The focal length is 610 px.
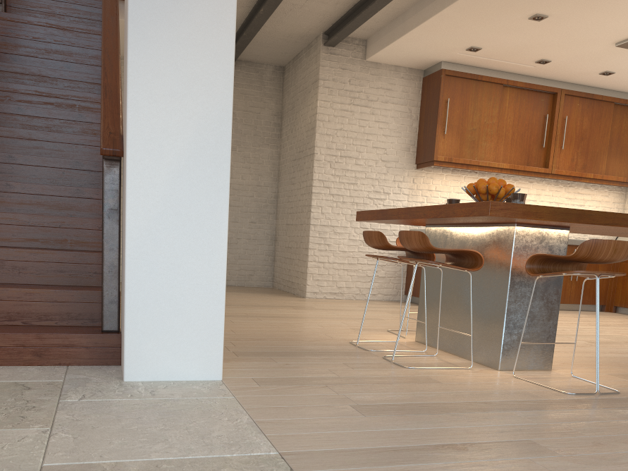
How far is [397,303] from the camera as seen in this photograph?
755cm

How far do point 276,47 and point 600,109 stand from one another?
13.7 feet

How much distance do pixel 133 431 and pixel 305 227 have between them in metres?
5.73

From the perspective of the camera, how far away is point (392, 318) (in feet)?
19.3

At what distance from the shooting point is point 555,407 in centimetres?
269

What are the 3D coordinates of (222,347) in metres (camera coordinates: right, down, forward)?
(-0.43, 0.52, 2.82)

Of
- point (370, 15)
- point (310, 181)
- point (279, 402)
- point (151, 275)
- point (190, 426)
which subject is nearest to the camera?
point (190, 426)

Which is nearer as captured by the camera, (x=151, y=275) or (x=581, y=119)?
(x=151, y=275)

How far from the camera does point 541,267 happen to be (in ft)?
11.0

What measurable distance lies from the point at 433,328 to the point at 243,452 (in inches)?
103

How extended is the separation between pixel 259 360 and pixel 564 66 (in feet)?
19.0

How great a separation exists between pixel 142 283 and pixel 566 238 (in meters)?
2.40

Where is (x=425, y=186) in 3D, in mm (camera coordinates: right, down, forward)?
(1395, -594, 7966)

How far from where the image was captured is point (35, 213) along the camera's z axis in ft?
12.5

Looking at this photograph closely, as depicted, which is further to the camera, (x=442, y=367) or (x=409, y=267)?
(x=409, y=267)

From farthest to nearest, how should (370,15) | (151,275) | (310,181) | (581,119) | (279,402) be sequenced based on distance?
(581,119) → (310,181) → (370,15) → (151,275) → (279,402)

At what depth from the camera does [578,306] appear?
8.13 metres

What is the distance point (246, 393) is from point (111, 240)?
1.07 meters

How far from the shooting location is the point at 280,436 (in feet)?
6.66

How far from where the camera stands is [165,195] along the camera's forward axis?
2.74 meters

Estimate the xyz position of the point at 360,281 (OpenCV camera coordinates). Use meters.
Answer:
(0.58, 0.58, 7.70)

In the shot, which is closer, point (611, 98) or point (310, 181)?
point (310, 181)

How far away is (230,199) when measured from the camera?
8.75 metres
